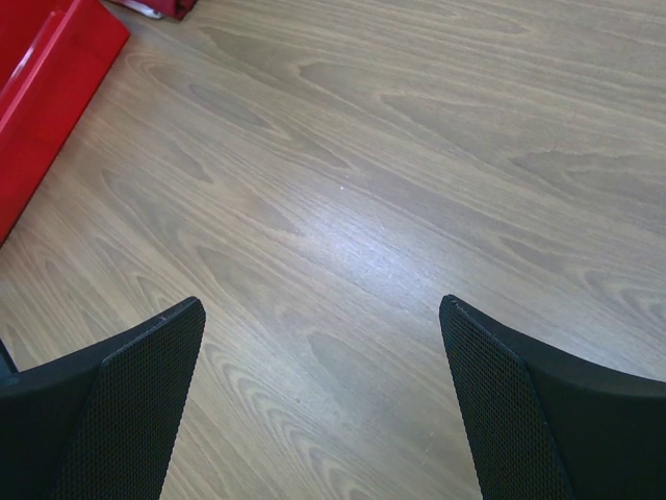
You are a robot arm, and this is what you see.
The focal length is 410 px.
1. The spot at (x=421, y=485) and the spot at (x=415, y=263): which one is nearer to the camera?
the spot at (x=421, y=485)
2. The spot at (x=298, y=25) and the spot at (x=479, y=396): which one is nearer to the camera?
the spot at (x=479, y=396)
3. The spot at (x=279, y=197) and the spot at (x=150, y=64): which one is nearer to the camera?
the spot at (x=279, y=197)
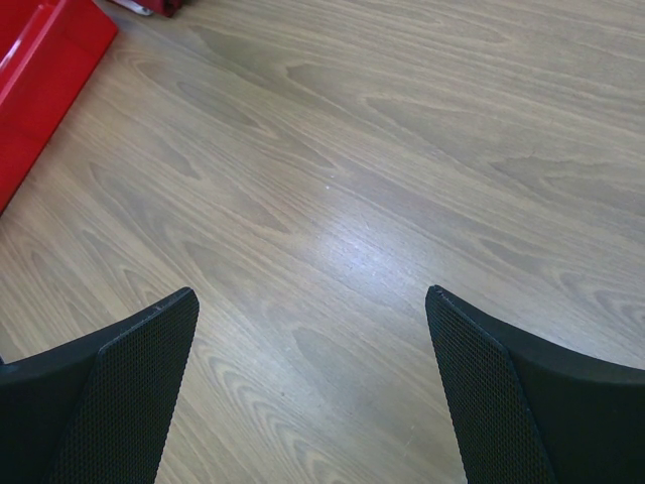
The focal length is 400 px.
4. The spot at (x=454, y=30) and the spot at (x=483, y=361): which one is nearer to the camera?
the spot at (x=483, y=361)
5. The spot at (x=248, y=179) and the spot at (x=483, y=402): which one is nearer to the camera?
the spot at (x=483, y=402)
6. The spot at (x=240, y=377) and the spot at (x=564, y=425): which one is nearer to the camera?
the spot at (x=564, y=425)
